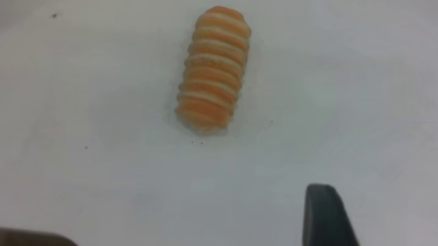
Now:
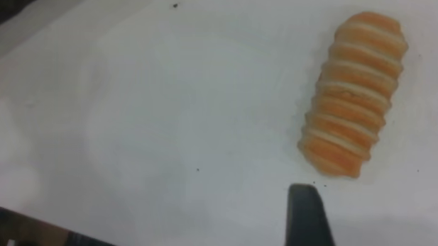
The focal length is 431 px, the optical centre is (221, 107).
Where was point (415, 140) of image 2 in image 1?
[266, 100]
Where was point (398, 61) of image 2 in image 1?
[245, 39]
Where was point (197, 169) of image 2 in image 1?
[85, 147]
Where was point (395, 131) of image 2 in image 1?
[251, 96]
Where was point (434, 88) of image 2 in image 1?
[274, 62]
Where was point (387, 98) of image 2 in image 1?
[241, 66]
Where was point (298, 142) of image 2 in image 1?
[174, 109]
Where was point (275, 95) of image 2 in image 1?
[152, 78]
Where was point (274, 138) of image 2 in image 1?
[154, 112]
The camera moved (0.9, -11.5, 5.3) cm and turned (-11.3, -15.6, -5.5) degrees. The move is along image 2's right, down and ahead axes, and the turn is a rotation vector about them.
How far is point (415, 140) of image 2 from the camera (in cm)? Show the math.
Same point in image 1: (266, 100)
Lens distortion: small
Corrected for the turn = (266, 100) rotated by (11.3, 15.6, 5.5) degrees = (399, 20)
Disparity in y = 20 - 140 = -120 px
Pixels from centre = 20 - 107 = -87 px
Depth = (focal length * move down - pixels from centre * move ahead) / disparity = (431 * (-11.5) - (-87) * 5.3) / (-120) = (-4956.5 - (-461.1)) / (-120) = -4495.4 / (-120) = 37.5 cm
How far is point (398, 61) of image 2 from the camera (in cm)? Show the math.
Same point in image 1: (245, 39)
Lens distortion: small
Corrected for the turn = (245, 39) rotated by (11.3, 15.6, 5.5) degrees = (384, -50)
Disparity in y = -50 - 61 = -111 px
Pixels from centre = -50 - 107 = -157 px
Depth = (focal length * move down - pixels from centre * move ahead) / disparity = (431 * (-11.5) - (-157) * 5.3) / (-111) = (-4956.5 - (-832.1)) / (-111) = -4124.4 / (-111) = 37.2 cm
